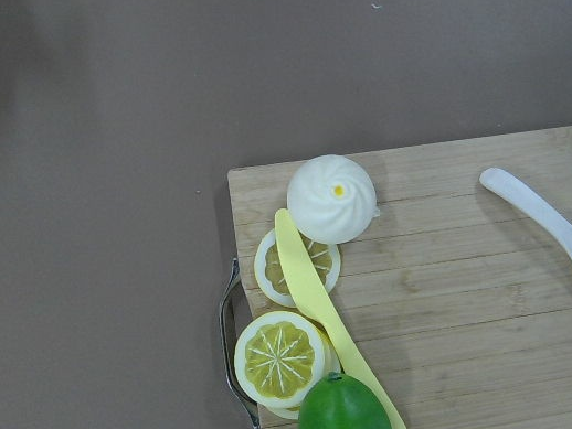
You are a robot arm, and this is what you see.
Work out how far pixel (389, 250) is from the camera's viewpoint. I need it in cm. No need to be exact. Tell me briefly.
The camera depth at pixel (389, 250) is 36 cm.
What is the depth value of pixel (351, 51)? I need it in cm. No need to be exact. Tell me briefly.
The camera depth at pixel (351, 51) is 40 cm.
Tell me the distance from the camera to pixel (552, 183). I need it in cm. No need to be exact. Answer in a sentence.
The estimated depth of pixel (552, 183) from the camera is 37 cm.
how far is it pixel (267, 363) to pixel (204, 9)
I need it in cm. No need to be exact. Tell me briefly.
From pixel (267, 363) to pixel (204, 9) it is 27 cm.
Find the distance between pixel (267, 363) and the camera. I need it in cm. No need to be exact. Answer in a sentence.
Relative to the camera, pixel (267, 363) sits at a depth of 33 cm.
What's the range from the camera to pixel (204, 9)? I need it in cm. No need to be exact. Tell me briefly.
The camera's distance to pixel (204, 9) comes out to 40 cm.
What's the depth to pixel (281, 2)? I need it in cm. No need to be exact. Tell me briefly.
Looking through the camera, pixel (281, 2) is about 40 cm away.
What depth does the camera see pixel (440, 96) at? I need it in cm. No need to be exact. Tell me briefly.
Pixel (440, 96) appears at a camera distance of 39 cm.
